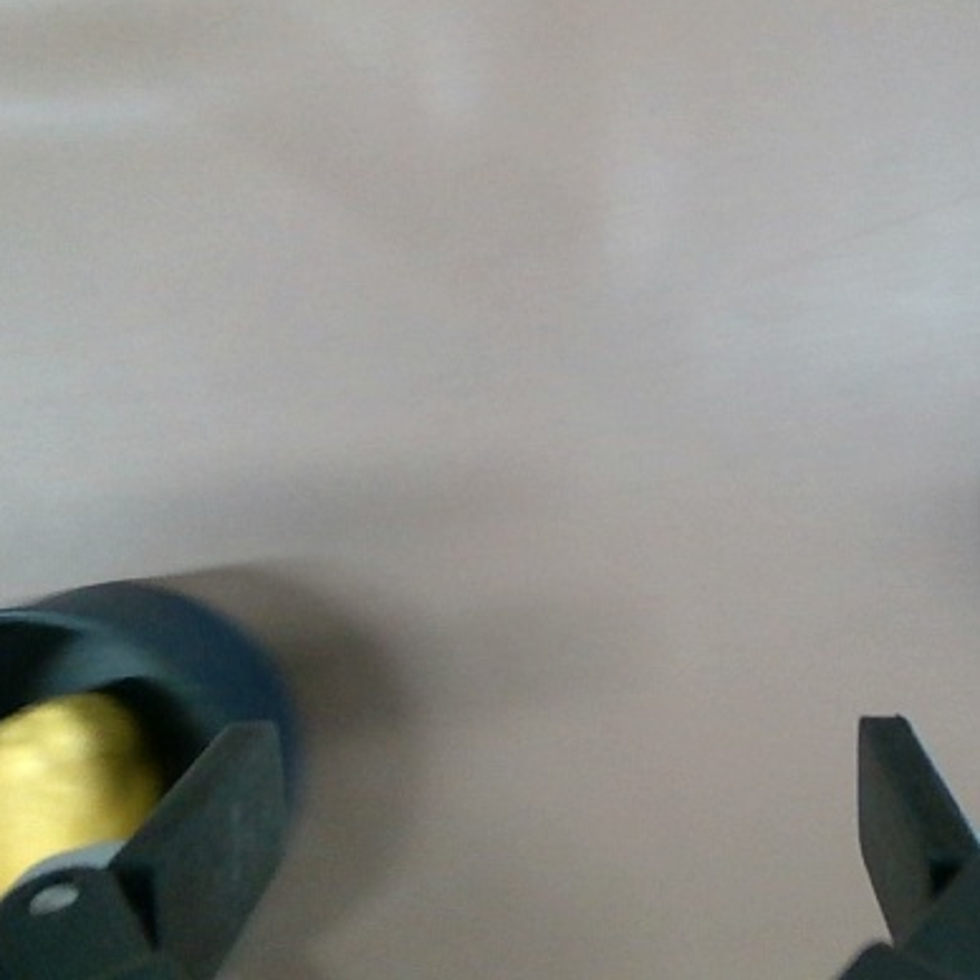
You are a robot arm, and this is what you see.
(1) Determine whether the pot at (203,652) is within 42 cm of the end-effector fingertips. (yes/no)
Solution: yes
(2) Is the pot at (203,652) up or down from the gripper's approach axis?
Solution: down
